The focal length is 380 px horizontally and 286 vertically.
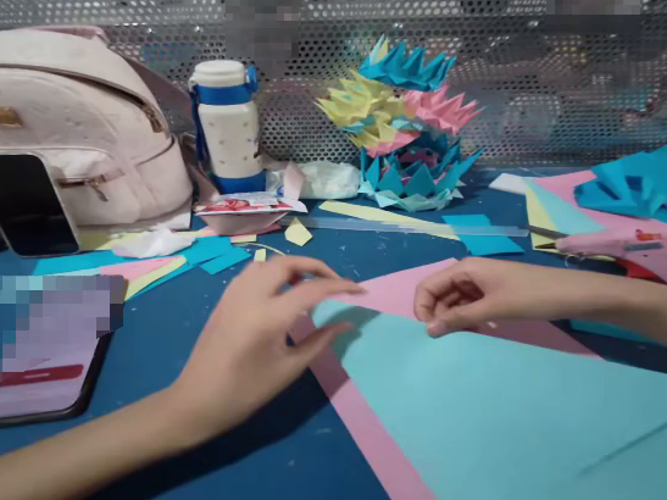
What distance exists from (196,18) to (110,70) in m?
3.25

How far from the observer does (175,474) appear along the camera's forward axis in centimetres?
23.9

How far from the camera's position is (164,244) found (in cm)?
41.3

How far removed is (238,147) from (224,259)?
0.635 feet

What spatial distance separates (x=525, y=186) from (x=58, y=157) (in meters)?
0.60

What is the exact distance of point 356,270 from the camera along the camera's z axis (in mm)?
405

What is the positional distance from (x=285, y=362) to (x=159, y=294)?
0.20 meters

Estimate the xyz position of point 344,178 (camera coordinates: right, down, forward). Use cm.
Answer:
(1.4, -13.5, 52.7)

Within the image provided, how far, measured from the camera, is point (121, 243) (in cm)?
41.7

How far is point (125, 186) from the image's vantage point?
40.4 cm

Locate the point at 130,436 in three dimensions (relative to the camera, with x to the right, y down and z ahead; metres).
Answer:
(-0.108, 0.130, 0.203)

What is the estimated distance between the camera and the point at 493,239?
461 millimetres

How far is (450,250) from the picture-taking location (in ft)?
1.46

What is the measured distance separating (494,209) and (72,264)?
52.1 cm

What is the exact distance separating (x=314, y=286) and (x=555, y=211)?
41.6 cm

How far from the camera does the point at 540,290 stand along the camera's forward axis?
10.72 inches

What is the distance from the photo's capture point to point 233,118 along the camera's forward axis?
17.12 inches

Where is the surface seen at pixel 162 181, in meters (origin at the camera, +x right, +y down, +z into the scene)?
(-0.214, -0.113, 0.446)
